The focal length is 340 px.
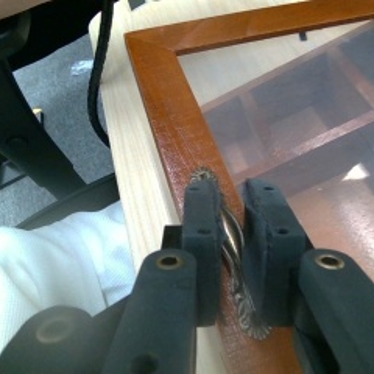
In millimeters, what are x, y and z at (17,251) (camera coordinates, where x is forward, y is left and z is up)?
(359, 176, -68)

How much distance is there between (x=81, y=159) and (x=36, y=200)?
0.888 feet

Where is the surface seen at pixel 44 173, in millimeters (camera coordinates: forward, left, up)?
(529, 219, 20)

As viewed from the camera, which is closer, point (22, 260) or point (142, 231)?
point (142, 231)

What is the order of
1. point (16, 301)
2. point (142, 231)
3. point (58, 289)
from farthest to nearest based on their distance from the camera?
point (58, 289), point (16, 301), point (142, 231)

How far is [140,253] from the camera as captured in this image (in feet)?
0.891

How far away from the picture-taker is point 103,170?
54.52 inches

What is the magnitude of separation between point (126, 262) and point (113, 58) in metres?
0.234

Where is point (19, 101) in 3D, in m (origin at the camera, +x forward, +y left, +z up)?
(0.425, 0.207, 0.105)

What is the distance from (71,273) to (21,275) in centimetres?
4.6

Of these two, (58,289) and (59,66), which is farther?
(59,66)

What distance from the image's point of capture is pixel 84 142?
149.6 centimetres

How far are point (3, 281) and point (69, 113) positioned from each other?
1.431 metres

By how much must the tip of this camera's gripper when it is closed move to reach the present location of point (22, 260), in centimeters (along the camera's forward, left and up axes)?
(23.7, 18.0, -6.9)

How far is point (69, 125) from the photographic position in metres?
1.580

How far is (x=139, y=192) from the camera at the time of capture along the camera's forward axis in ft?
0.985

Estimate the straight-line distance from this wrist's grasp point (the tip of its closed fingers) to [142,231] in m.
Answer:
0.179

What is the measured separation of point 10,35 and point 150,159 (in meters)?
0.180

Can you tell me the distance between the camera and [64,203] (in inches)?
21.08

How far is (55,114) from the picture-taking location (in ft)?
5.418

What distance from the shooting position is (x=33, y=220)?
552 mm

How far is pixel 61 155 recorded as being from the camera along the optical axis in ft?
1.725

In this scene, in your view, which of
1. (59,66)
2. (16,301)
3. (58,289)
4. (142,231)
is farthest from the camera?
(59,66)

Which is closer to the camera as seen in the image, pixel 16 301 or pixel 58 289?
pixel 16 301

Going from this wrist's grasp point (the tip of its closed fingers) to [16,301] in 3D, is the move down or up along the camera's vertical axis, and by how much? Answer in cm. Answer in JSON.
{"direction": "down", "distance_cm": 9.6}

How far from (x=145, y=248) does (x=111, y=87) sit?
19.5 centimetres
